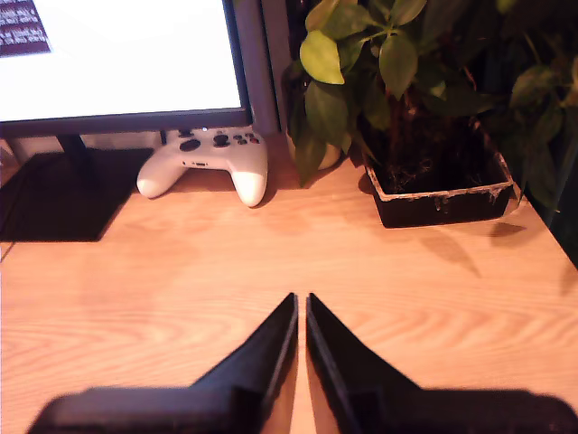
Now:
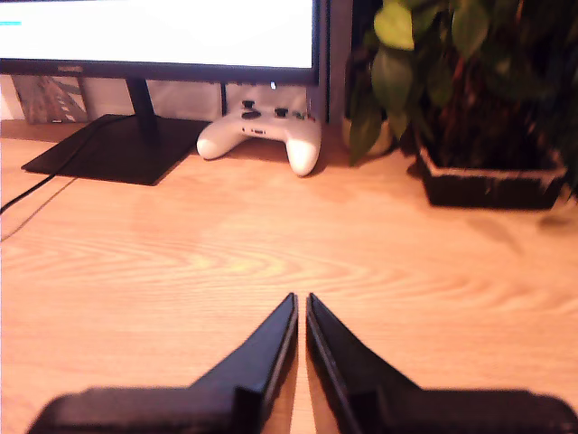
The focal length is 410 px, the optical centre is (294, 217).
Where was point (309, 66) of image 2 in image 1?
[238, 106]
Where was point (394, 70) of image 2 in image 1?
[327, 101]
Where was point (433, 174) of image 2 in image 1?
[382, 198]
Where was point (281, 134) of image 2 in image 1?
[224, 164]
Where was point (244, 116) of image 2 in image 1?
[182, 147]
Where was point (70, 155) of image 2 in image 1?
[5, 216]
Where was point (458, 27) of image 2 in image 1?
[387, 62]
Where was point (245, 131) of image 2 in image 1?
[186, 164]
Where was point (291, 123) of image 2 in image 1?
[233, 151]
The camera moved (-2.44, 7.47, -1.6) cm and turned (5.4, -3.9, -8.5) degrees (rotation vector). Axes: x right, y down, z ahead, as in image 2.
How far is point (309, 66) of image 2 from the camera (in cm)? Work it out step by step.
Match in image 1: (238, 106)
Lens distortion: small
Without the rotation = (238, 106) rotated by (-5.4, 3.9, 8.5) degrees = (281, 142)
Shift in y = 142 − 66 = 76 px
Pixels from centre = 142 − 217 = -75 px
Depth = (focal length × move down − pixels from centre × move ahead) / shift = (410 × 7.47 − (-75) × (-1.6)) / 76 = (3062.7 − 120) / 76 = 2942.7 / 76 = 38.7 cm
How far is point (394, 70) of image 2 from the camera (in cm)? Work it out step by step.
Match in image 1: (327, 101)
Lens distortion: small
Without the rotation = (327, 101) rotated by (-5.4, 3.9, 8.5) degrees = (368, 149)
Shift in y = 149 − 70 = 79 px
Pixels from centre = 149 − 217 = -68 px
Depth = (focal length × move down − pixels from centre × move ahead) / shift = (410 × 7.47 − (-68) × (-1.6)) / 79 = (3062.7 − 108.8) / 79 = 2953.9 / 79 = 37.4 cm
